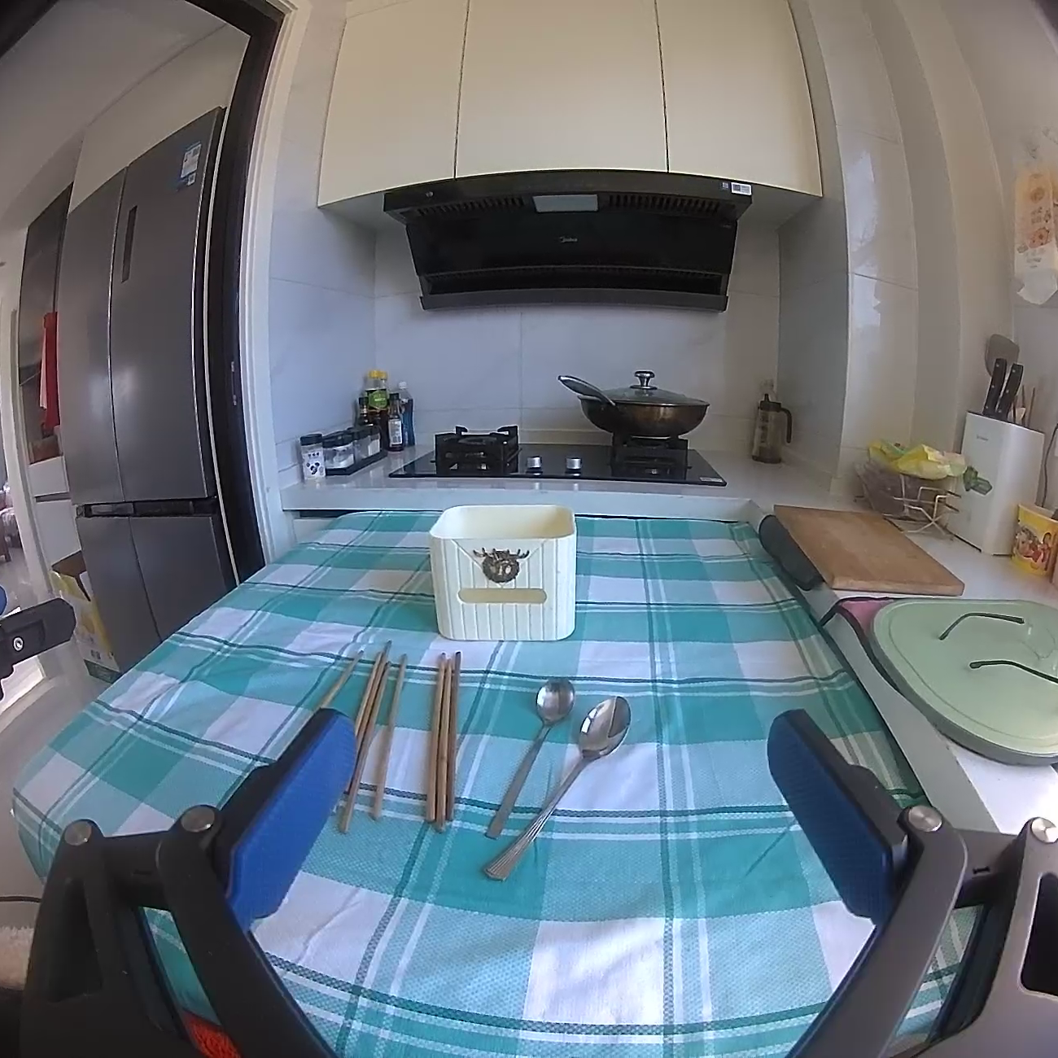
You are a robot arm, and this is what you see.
- The metal spoon near (606, 725) and the wooden chopstick near (375, 810): which of them is farther from the lens?
= metal spoon
- Taking depth into account, what's the distance between the wooden chopstick near (375, 810) and the metal spoon near (606, 725), in inches? Leave out the unit.
= 8.0
- Find the true width of the cream utensil holder near (502, 563). (in inches) Leave out the unit.
= 6.1
- Camera-to-wok near (642, 409) range, in inches? Leave out the unit.
= 41.7
- Camera distance of the cream utensil holder near (502, 563), in inches? Leave out the unit.
= 20.8
